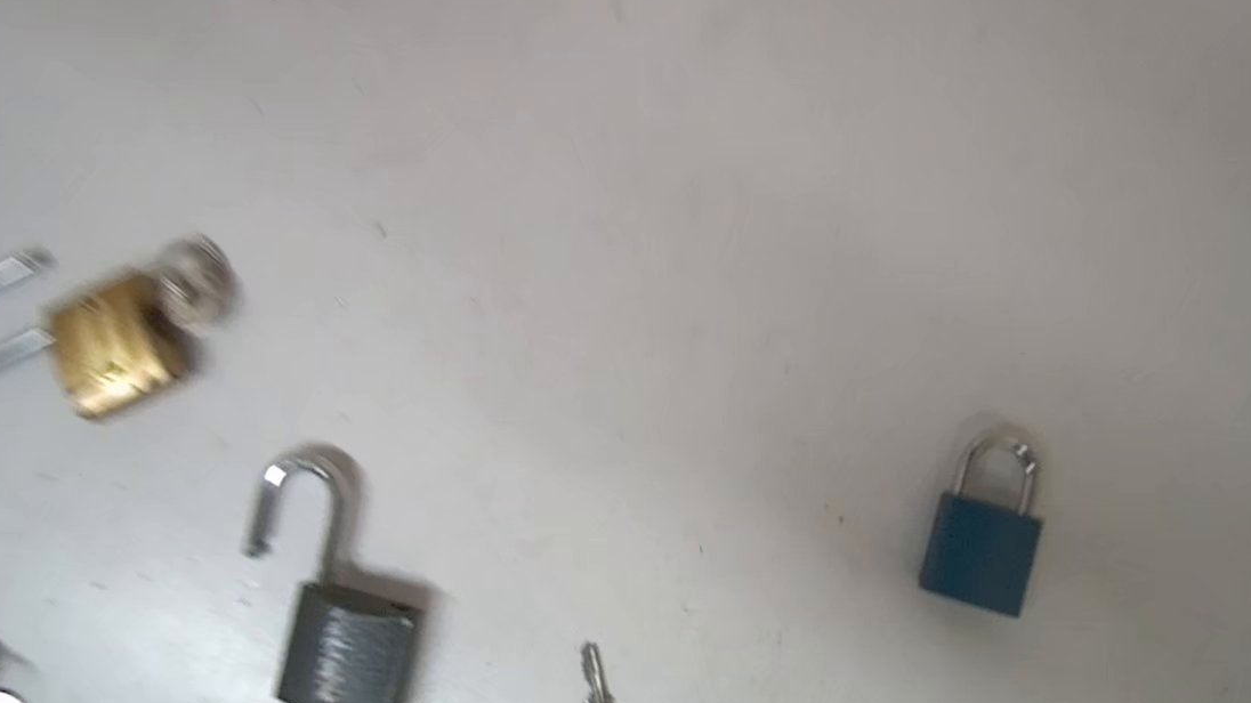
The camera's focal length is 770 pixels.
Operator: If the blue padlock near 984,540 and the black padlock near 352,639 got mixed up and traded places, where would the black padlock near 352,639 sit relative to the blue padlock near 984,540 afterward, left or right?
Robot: right
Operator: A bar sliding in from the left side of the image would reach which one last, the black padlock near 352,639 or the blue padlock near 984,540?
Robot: the blue padlock
